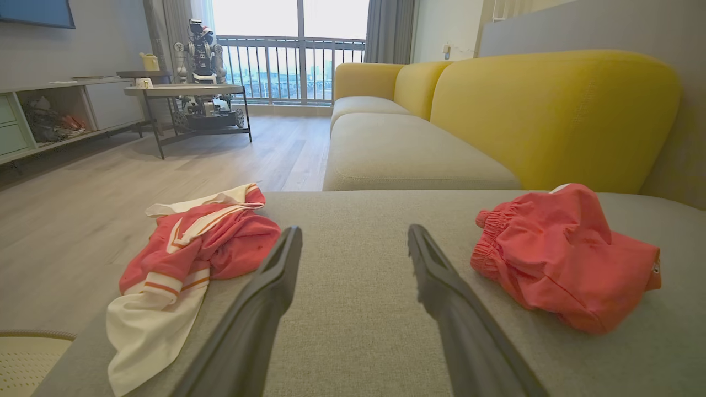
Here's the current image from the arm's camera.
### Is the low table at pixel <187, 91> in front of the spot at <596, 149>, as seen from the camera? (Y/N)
N

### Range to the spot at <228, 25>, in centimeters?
352.1cm

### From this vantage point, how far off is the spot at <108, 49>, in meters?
2.339m

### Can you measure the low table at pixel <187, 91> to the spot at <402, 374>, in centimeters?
220.2cm

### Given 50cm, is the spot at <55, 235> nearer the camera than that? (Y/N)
N

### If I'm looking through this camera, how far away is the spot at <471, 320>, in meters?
0.067m

